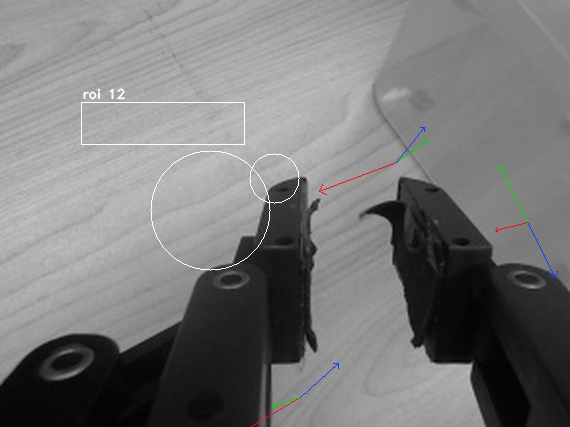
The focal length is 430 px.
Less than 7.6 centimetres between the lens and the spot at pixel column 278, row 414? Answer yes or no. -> no
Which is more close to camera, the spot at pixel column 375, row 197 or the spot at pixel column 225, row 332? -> spot at pixel column 225, row 332
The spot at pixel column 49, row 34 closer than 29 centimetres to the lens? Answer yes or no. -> yes
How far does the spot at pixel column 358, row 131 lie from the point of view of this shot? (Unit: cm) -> 22.2
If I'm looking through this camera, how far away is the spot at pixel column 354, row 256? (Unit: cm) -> 19.9
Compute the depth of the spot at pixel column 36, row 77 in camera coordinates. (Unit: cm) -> 21.3
